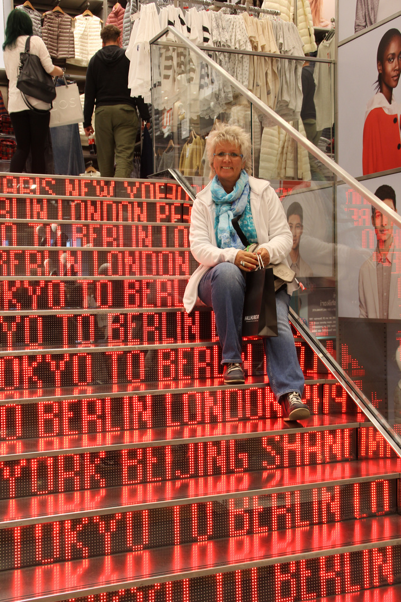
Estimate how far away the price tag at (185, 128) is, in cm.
453.1
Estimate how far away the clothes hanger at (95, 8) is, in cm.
723.6
